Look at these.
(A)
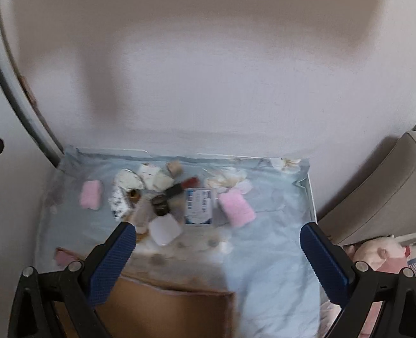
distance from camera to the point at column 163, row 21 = 22.5 cm.
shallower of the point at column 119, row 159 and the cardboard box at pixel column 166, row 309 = The cardboard box at pixel column 166, row 309.
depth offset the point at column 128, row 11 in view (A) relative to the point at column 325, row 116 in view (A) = -13.4 cm.
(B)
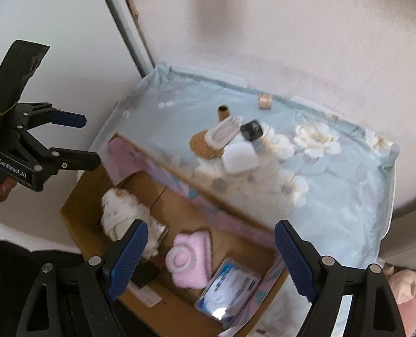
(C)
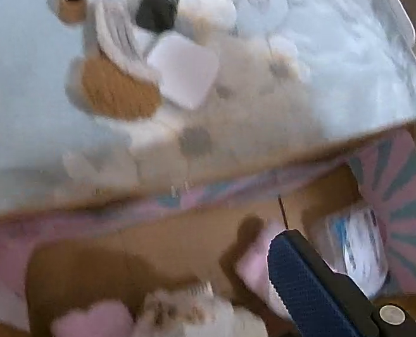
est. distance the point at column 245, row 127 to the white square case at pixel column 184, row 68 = 7.4 cm.
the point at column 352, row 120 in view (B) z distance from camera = 27.4 cm.
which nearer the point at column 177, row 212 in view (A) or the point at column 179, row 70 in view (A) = The point at column 179, row 70 in view (A).
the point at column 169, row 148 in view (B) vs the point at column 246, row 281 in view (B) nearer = The point at column 246, row 281 in view (B).
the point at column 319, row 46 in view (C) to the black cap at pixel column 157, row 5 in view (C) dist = 17.8 cm.
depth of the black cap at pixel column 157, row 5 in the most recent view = 31.4 cm.
